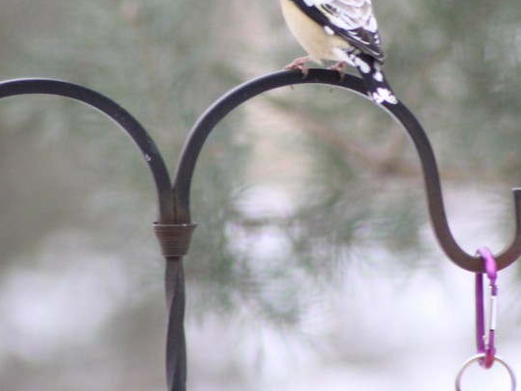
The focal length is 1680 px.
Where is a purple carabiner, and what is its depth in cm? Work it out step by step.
Location: (491, 333)
Edge pixels: (486, 247), (486, 368)
Size in pixels = 368 - 247 = 121 px
Physical size: about 8.0 cm
Depth = focal length * physical size / size in pixels = 1680 * 8.0 / 121 = 111.1 cm
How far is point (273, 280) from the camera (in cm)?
149.1
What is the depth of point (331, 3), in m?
1.219
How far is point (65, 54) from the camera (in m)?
1.545
